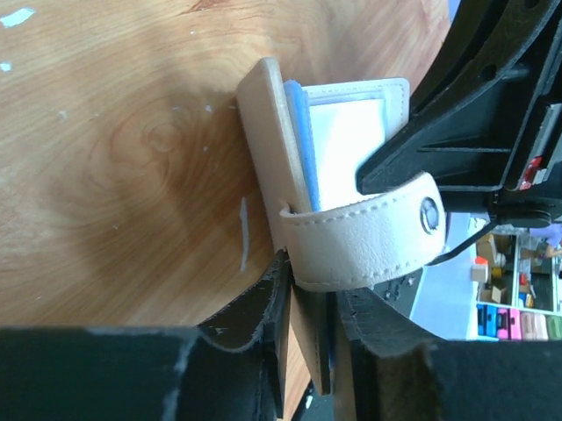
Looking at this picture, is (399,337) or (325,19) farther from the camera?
(325,19)

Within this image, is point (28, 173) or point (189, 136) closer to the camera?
point (28, 173)

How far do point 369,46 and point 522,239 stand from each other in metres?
5.24

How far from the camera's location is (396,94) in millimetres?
184

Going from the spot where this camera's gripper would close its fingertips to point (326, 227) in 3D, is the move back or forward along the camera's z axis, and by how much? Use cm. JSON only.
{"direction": "back", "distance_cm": 4.5}

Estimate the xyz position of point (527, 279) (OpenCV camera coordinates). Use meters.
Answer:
(2.891, 0.811, 4.182)

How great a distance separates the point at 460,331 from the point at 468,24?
2.134 feet

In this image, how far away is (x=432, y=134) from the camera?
7.18 inches

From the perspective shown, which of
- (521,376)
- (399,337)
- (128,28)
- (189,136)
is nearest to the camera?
(521,376)

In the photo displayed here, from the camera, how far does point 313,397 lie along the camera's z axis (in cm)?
23.2

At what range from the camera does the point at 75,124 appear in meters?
0.11

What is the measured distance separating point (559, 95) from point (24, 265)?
0.22 metres

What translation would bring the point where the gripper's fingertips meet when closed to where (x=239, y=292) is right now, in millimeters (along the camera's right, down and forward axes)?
(-31, 18, 24)

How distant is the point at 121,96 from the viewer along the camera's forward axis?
12.4 cm

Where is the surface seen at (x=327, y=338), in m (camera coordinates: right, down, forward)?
(0.015, 0.040, 0.119)

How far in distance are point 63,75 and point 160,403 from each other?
4.24 inches

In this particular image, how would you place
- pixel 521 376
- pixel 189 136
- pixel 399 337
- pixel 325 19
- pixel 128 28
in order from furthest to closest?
pixel 325 19 → pixel 189 136 → pixel 128 28 → pixel 399 337 → pixel 521 376

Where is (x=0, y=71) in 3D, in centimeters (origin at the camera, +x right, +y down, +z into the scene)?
(-6.8, -3.4, 9.9)

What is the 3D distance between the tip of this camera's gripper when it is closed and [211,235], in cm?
4.2

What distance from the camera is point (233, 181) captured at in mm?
168

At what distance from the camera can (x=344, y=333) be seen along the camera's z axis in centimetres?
7.4

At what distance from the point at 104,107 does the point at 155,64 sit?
2.6 centimetres

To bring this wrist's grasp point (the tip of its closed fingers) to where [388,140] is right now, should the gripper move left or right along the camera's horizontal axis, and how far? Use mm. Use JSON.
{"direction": "right", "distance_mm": 43}

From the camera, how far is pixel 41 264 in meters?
0.11

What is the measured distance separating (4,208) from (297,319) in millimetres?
91

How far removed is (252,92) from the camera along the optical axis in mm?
137

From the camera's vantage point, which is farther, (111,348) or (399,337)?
(399,337)
